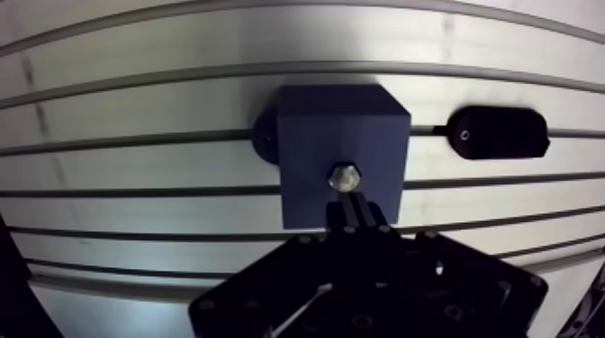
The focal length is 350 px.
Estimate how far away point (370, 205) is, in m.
0.165
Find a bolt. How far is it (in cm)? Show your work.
Position in the image: (344, 177)
Edge pixels: (334, 188), (355, 167)
Size in the image = sqrt((355 - 334)^2 + (188 - 167)^2) = 30 px
Real size: about 1.7 cm
Distance = focal length * real size / size in the image = 350 * 1.7 / 30 = 19.8 cm
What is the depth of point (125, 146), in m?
0.267
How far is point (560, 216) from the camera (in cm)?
30.8
